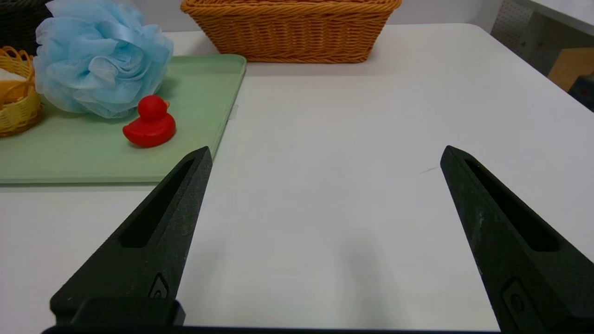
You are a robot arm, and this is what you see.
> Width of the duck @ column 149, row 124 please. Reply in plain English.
I'd say 37 millimetres.
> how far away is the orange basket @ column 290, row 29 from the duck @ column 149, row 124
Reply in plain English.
Around 224 millimetres.
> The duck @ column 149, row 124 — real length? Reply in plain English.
Best guess, 53 millimetres.
